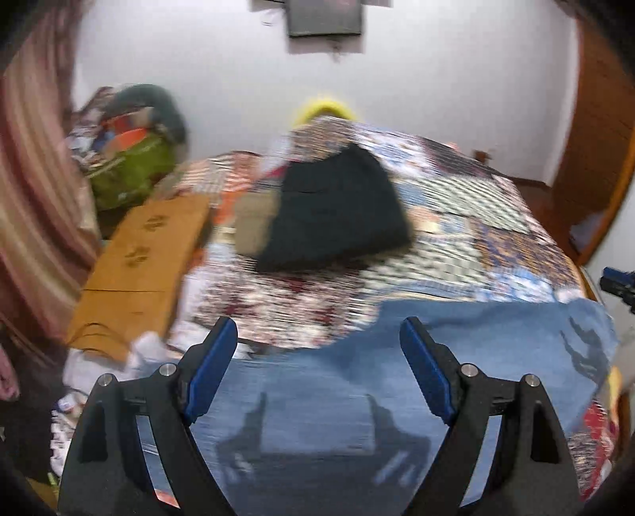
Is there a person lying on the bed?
No, nobody is there.
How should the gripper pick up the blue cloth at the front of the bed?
Pinch a raised fold or edge of the fabric and lift slowly so it doesn't drag other things along.
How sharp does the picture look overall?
Somewhat soft, with slight blur
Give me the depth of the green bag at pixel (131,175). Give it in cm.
96.0 centimetres
